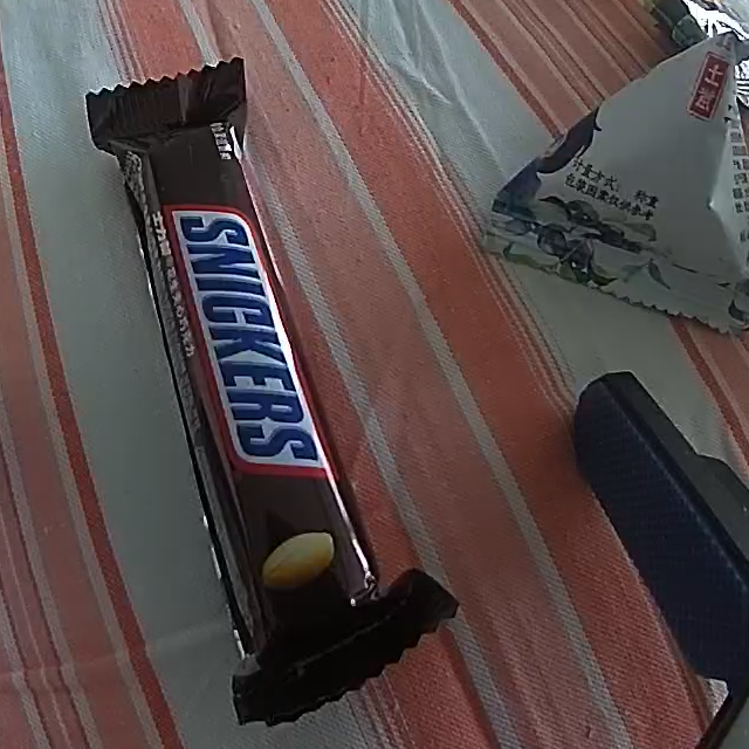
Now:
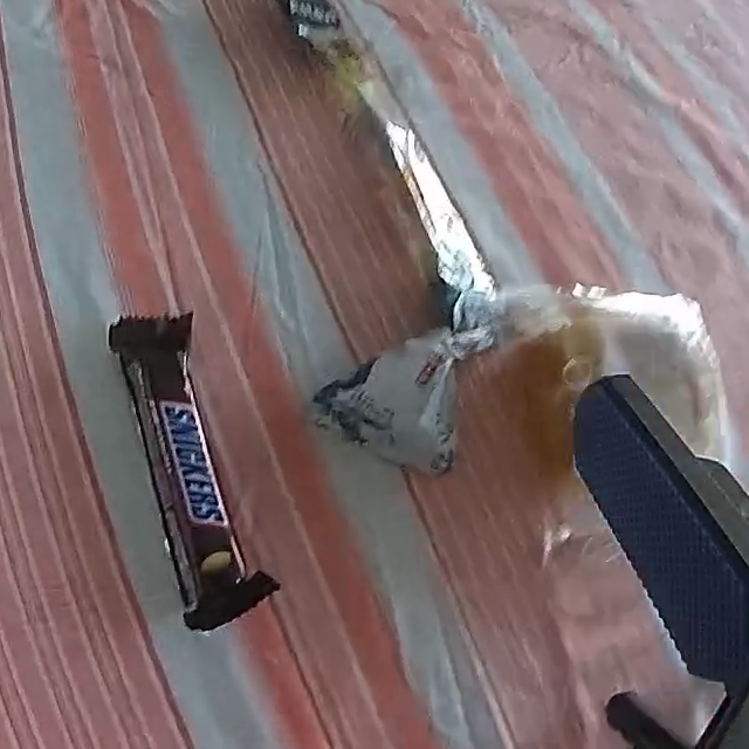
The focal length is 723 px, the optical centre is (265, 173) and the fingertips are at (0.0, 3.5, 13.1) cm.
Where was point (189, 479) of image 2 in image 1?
[233, 363]
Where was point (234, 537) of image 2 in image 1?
[345, 497]
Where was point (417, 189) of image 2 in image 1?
out of view
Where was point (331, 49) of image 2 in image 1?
out of view
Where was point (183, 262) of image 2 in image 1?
[237, 19]
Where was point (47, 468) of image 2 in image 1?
out of view
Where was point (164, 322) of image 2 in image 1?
[190, 81]
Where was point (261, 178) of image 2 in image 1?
out of view
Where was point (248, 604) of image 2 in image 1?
[380, 661]
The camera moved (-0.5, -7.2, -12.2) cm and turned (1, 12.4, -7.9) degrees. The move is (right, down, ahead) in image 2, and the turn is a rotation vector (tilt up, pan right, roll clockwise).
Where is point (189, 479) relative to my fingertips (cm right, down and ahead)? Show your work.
Match in image 1: (233, 363)
Lens distortion: noticeable, but triangulation still works here
With the camera's turn undone = (233, 363) rotated by (-1, -12.4, 7.9) degrees = (44, 366)
Disparity in x = 44 − 189 = -145 px
Pixels from centre = 44 − 265 = -221 px
Depth = (focal length × move right − pixels from centre × move ahead) ÷ disparity = (723 × (-0.5) − (-221) × (-12.2)) ÷ (-145) = (-361.5 − 2696.2) ÷ (-145) = -3057.7 ÷ (-145) = 21.1 cm
Right of the camera ≈ -2.4 cm
Down from the camera ≈ 9.6 cm
Offset = (right, down, depth) − fingertips = (-2.4, 9.6, 21.1) − (0.0, 3.5, 13.1) = (-2.4, 6.1, 8.0) cm
Between the fingers? no
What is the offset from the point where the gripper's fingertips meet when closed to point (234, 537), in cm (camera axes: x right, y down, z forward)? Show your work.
Match in image 1: (345, 497)
Lens distortion: noticeable, but triangulation still works here
With the camera's turn undone = (345, 497) rotated by (-1, -12.4, 7.9) degrees = (141, 512)
Disparity in x = 141 − 234 = -93 px
Pixels from centre = 141 − 265 = -124 px
Depth = (focal length × move right − pixels from centre × move ahead) ÷ disparity = (723 × (-0.5) − (-124) × (-12.2)) ÷ (-93) = (-361.5 − 1512.8) ÷ (-93) = -1874.3 ÷ (-93) = 20.2 cm
Right of the camera ≈ -0.9 cm
Down from the camera ≈ 11.3 cm
Offset = (right, down, depth) − fingertips = (-0.9, 11.3, 20.2) − (0.0, 3.5, 13.1) = (-0.9, 7.8, 7.1) cm
Between the fingers? no
